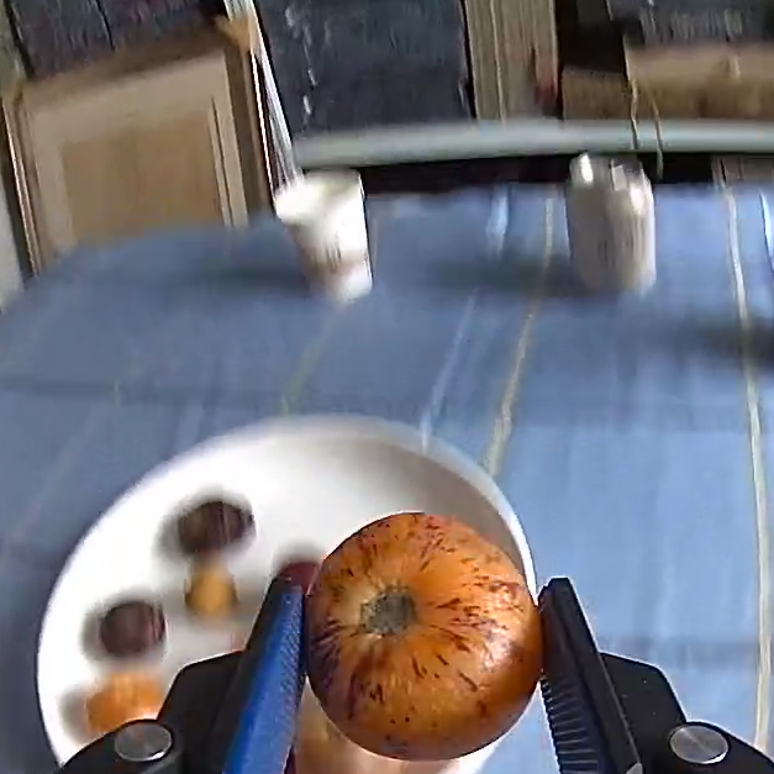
If you slide a sheet of paper down over the printed photo from its top edge, which of the speckled orange fruit located at x=422, y=633 or the paper cup gets hidden first?
=> the paper cup
Turn the image a quarter turn anticlockwise: which of the speckled orange fruit located at x=422, y=633 or the paper cup is then nearer the left-hand edge?
=> the paper cup
